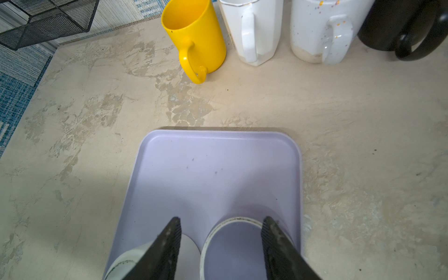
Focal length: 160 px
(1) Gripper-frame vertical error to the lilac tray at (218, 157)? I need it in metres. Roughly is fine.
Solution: down 0.05 m
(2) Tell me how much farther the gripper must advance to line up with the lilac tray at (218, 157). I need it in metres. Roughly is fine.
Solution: 0.15 m
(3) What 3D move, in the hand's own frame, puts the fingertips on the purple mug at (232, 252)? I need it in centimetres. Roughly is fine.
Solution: right 1 cm, down 5 cm and forward 2 cm
